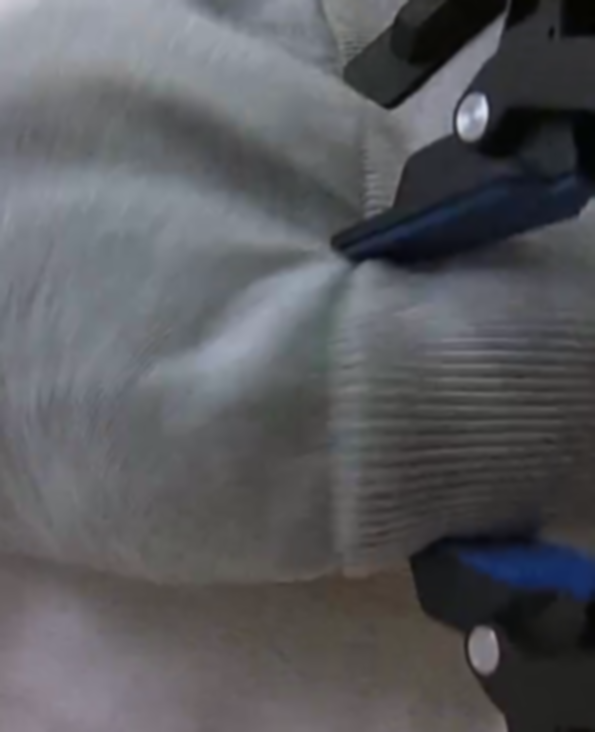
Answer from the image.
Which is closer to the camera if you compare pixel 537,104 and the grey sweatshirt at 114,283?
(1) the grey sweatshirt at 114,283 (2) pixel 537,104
2

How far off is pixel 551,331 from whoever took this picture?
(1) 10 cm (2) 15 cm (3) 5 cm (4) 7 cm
1

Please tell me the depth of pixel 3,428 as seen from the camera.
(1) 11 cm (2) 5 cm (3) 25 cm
1

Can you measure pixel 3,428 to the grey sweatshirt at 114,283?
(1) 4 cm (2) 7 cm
1

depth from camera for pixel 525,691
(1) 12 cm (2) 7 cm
2

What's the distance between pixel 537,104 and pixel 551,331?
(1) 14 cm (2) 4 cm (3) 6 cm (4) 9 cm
2

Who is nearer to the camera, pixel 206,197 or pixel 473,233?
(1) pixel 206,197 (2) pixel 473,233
2

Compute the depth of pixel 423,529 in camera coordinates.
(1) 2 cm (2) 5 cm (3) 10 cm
3

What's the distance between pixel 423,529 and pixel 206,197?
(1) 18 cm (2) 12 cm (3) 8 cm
3

